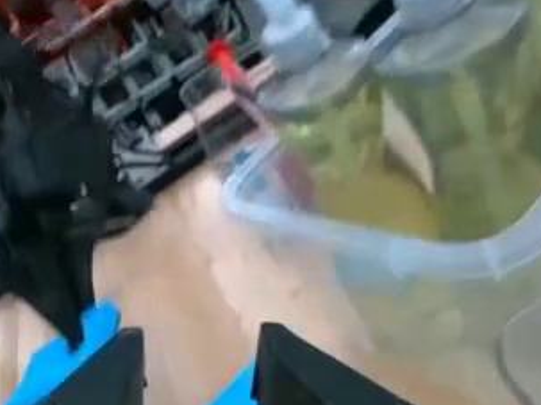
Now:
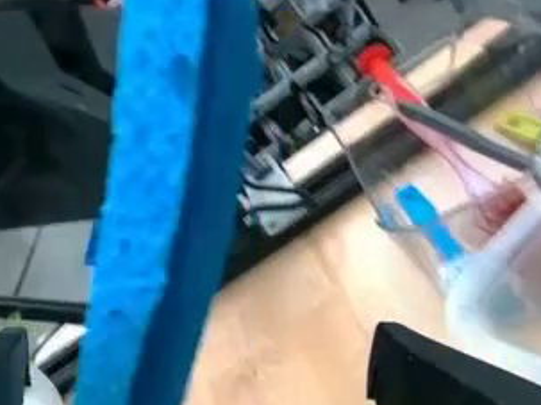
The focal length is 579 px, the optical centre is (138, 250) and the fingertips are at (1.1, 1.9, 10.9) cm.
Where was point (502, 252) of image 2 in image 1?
[260, 154]
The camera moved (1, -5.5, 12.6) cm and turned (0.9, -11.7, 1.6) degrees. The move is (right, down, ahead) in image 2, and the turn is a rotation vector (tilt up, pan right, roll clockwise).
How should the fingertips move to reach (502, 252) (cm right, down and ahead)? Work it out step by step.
Same point in image 1: (260, 154)
Lens distortion: small
Corrected for the turn = (260, 154) rotated by (-0.9, 11.7, -1.6) degrees = (388, 152)
Parallax in x = 388 - 502 = -114 px
Pixels from centre = 388 - 138 = 250 px
Depth = (focal length × move right - pixels from centre × move ahead) / parallax = (579 × 1 - 250 × 12.6) / (-114) = (579 - 3150) / (-114) = -2571 / (-114) = 22.6 cm
Right of the camera ≈ 14.4 cm
Down from the camera ≈ 0.1 cm
From the fingertips = (right, down, depth) - fingertips = (14.4, 0.1, 22.6) - (1.1, 1.9, 10.9) = (13.3, -1.8, 11.7) cm
Is that point where the fingertips would close? no
